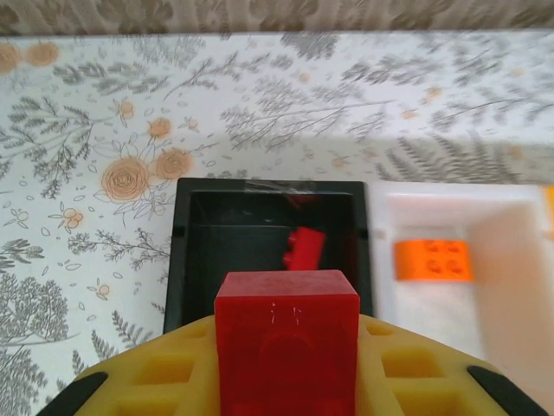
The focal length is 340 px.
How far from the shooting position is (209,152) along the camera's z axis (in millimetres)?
303

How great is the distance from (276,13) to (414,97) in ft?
0.528

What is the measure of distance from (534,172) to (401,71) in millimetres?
160

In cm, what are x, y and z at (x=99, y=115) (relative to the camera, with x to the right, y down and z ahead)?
(-16.5, -8.5, 30.7)

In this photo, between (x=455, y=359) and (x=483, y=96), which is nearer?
(x=455, y=359)

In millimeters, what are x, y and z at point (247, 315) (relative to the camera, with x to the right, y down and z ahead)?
(-7, 21, 68)

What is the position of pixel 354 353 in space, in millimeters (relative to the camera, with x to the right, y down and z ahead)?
(15, 30, 69)

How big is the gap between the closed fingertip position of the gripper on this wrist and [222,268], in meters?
0.182

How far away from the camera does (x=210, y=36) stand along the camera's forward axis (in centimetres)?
34.2

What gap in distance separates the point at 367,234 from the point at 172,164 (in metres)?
0.182

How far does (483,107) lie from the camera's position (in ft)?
1.103

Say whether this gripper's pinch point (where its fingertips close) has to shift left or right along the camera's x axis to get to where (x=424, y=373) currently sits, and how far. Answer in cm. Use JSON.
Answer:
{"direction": "right", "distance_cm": 2.6}

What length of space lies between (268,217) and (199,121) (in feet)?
0.400

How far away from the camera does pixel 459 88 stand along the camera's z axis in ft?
1.119

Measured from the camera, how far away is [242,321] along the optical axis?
0.223ft

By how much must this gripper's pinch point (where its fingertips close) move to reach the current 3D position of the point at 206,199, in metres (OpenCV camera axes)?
(-0.050, -0.040, 0.127)

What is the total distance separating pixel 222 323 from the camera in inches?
2.67

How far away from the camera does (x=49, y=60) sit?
322 millimetres

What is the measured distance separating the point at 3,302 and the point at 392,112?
368mm

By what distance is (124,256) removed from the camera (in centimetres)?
27.1

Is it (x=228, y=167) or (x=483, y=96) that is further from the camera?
(x=483, y=96)

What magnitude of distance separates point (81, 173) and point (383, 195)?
250 mm

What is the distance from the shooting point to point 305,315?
69mm

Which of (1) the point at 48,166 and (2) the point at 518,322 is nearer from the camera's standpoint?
(2) the point at 518,322

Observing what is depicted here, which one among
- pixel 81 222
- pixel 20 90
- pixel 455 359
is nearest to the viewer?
pixel 455 359

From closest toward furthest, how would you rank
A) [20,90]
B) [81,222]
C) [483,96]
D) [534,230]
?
1. [534,230]
2. [81,222]
3. [20,90]
4. [483,96]

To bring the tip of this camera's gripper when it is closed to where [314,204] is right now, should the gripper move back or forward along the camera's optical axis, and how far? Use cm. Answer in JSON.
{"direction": "forward", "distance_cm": 13.4}
